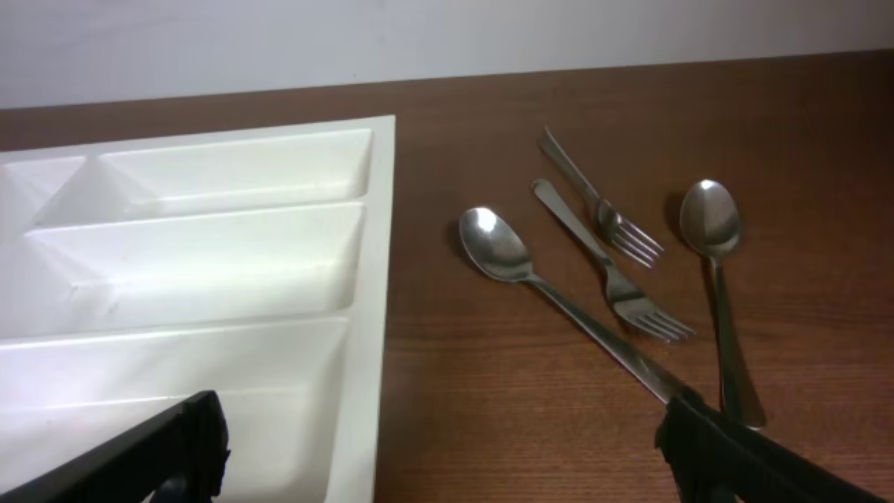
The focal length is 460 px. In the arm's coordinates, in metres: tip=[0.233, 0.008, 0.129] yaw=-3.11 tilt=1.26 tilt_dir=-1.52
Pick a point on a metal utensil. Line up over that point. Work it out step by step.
Metal utensil: at (616, 229)
Spot straight below the gripper: below the picture
Error right in the picture ≈ 0.120 m
Error up in the picture ≈ 0.216 m
Picture right, in the arm's axes = (cos(yaw), sin(yaw)) = (cos(-3.11), sin(-3.11)) = (-1.000, -0.032)
Picture up, in the arm's axes = (-sin(yaw), cos(yaw)) = (0.032, -1.000)
Move = error right * picture right + error up * picture up = 0.120 * (-1.000, -0.032) + 0.216 * (0.032, -1.000) = (-0.113, -0.220) m
New position = tip + move = (0.233, 0.008) + (-0.113, -0.220) = (0.120, -0.212) m
Distance to move = sqrt((-0.113)^2 + (-0.220)^2) = 0.247 m
Lined up before the move (within 0.02 m)? 0.247 >= 0.02, so no
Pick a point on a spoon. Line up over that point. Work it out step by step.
Spoon: at (708, 214)
Spot straight below the gripper: below the picture
Error right in the picture ≈ 0.185 m
Error up in the picture ≈ 0.215 m
Picture right, in the arm's axes = (cos(yaw), sin(yaw)) = (cos(-3.11), sin(-3.11)) = (-1.000, -0.032)
Picture up, in the arm's axes = (-sin(yaw), cos(yaw)) = (0.032, -1.000)
Move = error right * picture right + error up * picture up = 0.185 * (-1.000, -0.032) + 0.215 * (0.032, -1.000) = (-0.178, -0.221) m
New position = tip + move = (0.233, 0.008) + (-0.178, -0.221) = (0.055, -0.213) m
Distance to move = sqrt((-0.178)^2 + (-0.221)^2) = 0.284 m
Lined up before the move (within 0.02 m)? 0.284 >= 0.02, so no
